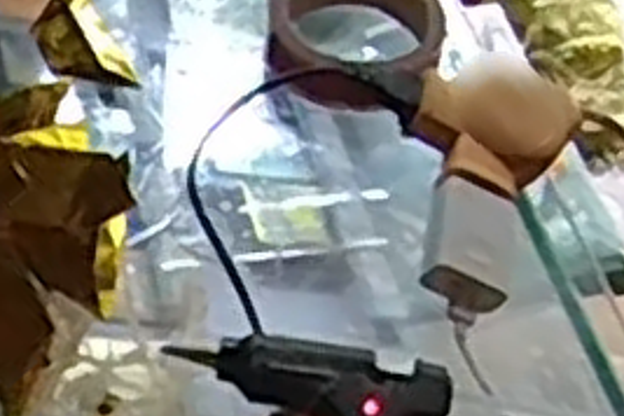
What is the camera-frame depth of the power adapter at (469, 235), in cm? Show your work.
Opposite edges: (469, 175), (470, 314)
Real size parallel to the image plane ~ 6.6 cm
Size in the image = sqrt((470 - 469)**2 + (314 - 175)**2) = 139 px
Focal length ~ 1420 px
Distance from the camera = focal length * real size / size in the image = 1420 * 6.6 / 139 = 67.4 cm
